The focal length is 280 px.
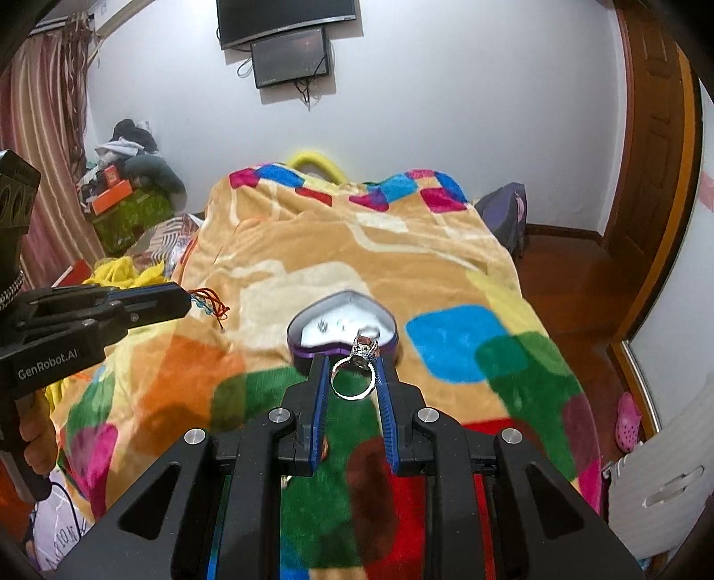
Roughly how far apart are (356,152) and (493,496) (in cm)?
154.9

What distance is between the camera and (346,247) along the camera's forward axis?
39.8cm

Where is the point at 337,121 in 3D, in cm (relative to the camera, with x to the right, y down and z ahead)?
(-5.7, -91.9, 125.2)

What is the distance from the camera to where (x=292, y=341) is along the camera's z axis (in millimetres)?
239

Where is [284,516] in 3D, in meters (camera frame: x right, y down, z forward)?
(-0.044, 0.152, 0.141)

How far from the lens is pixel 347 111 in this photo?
1210mm

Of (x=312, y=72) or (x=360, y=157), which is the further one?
(x=360, y=157)

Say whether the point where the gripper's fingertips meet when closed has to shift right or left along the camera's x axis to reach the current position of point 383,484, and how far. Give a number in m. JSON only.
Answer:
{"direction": "right", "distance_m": 0.023}

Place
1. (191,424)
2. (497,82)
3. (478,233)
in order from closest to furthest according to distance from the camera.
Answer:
(191,424) → (478,233) → (497,82)

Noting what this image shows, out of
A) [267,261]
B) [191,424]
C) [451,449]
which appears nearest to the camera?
[451,449]

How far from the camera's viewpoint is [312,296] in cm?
34.4

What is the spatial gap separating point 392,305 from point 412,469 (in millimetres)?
251

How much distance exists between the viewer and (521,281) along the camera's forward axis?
1.196 m

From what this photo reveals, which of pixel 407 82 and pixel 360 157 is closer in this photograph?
pixel 407 82

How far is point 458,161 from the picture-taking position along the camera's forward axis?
1.316 m

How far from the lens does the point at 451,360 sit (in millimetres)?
235

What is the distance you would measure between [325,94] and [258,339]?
139.2cm

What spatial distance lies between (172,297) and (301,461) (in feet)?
0.392

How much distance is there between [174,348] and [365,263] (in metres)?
0.266

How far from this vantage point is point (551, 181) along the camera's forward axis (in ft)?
4.145

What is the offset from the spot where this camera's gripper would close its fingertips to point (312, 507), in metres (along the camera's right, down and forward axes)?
(-0.025, 0.109, 0.019)

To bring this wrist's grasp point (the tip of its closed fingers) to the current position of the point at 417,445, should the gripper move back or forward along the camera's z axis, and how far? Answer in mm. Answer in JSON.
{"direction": "back", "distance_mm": 62}

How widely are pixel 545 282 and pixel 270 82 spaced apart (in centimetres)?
174.8

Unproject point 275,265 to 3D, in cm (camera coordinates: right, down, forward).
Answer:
(-10.7, -4.4, 39.4)

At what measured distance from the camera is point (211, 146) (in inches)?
53.41

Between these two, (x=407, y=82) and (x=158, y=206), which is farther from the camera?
(x=158, y=206)

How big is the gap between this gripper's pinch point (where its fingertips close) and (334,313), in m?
0.152
